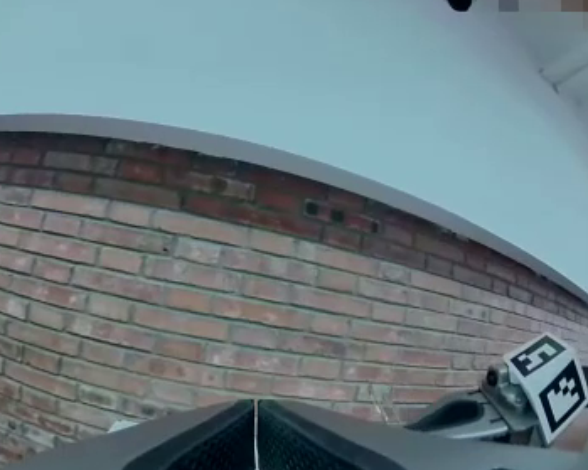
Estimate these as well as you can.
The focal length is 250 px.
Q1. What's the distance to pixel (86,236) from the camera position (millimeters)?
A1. 499 mm.

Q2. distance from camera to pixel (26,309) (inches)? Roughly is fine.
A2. Maybe 16 in.

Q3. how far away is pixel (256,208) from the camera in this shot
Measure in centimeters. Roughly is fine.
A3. I'd say 64 cm.

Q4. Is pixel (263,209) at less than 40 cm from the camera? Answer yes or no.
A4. no

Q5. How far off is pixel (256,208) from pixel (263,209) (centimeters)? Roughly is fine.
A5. I get 2 cm.

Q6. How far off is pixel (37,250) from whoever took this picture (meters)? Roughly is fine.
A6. 0.45 m from the camera.

